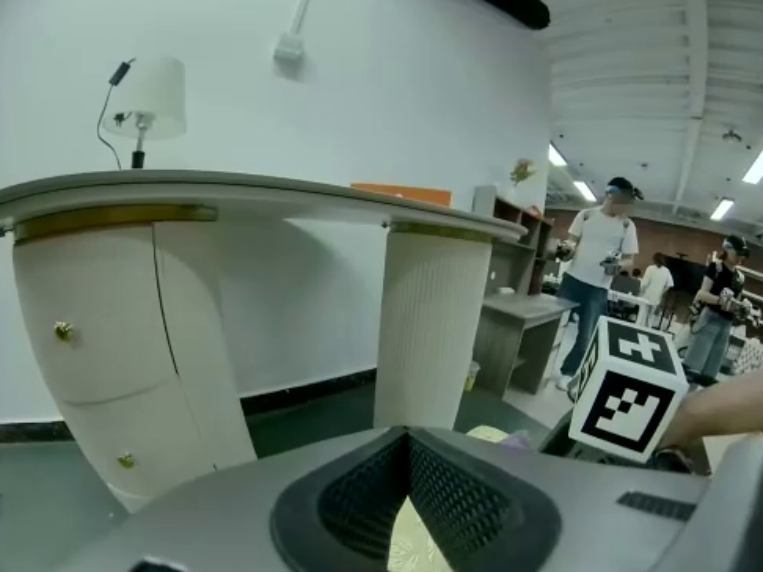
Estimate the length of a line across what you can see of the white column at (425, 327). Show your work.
Actual size ≈ 25.1 cm
Endpoints: (380, 324), (474, 331)
Apparent size = √((474 - 380)² + (331 - 324)²) = 94 px
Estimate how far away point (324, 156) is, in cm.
72.5
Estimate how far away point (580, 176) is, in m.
3.658
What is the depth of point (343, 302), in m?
0.929
